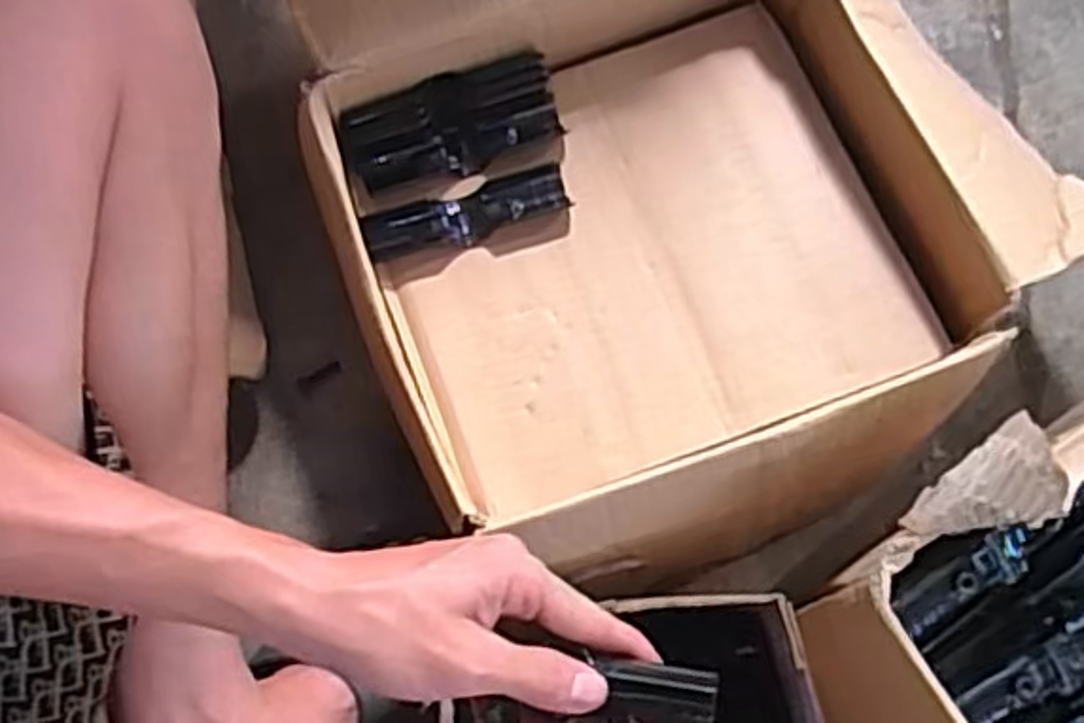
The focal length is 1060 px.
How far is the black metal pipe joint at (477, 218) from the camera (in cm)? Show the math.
Edge pixels: (364, 244), (566, 187)
Physical size ≈ 12.9 cm
Apparent size = √((566 - 364)² + (244 - 187)²) = 210 px
Distance from the camera = focal length × physical size / apparent size = 1060 × 12.9 / 210 = 65.1 cm
